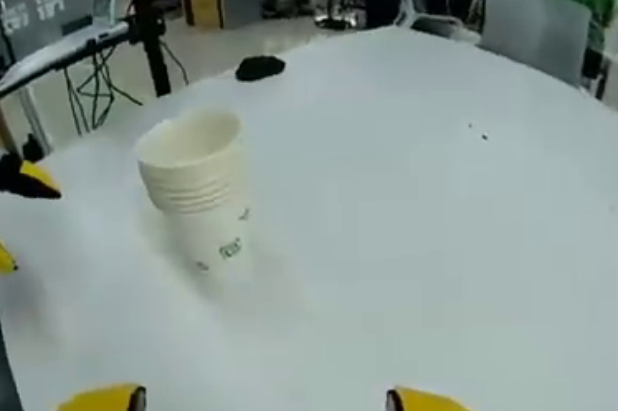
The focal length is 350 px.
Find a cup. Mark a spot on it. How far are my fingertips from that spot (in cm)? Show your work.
Where the fingertips would meet: pixel (292, 361), depth ≈ 12.8 cm
Cup: pixel (185, 184), depth ≈ 21.7 cm
Ahead = object depth − fingertip depth = 21.7 − 12.8 = 8.9 cm
Right of the fingertips ≈ -6.1 cm
Down from the fingertips ≈ -7.8 cm
Distance = √(ahead² + right² + down²) = √(8.9² + (-6.1)² + (-7.8)²) = 13.3 cm
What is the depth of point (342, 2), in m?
3.974
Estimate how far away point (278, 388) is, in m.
0.208
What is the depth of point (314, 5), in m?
4.400
